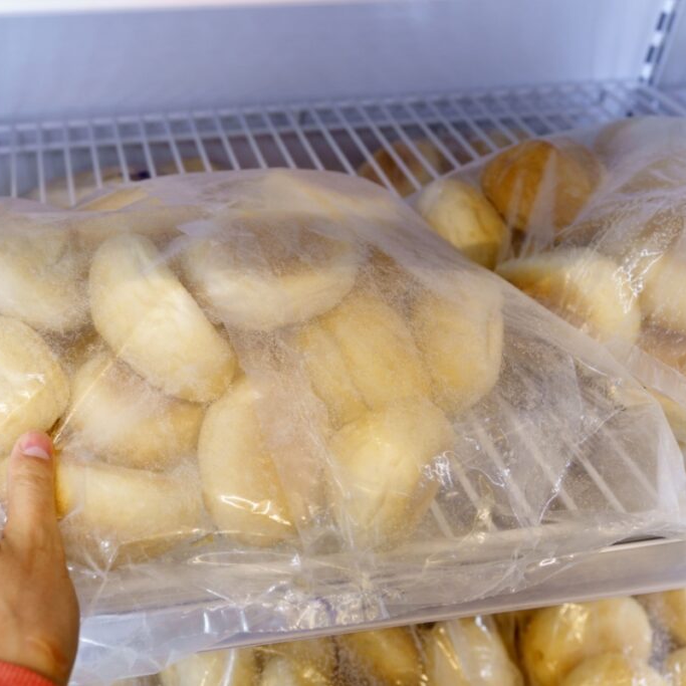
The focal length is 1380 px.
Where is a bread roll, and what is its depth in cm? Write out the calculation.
Position in the image: (270, 267)
Edges: (186, 271), (361, 261)
Apparent size = √((361 - 186)² + (271 - 261)²) = 175 px
Actual size ≈ 9.6 cm
Distance = focal length × actual size / apparent size = 1380 × 9.6 / 175 = 75.7 cm
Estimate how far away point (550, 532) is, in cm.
72.7
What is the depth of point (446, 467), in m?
0.729
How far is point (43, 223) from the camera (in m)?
0.777
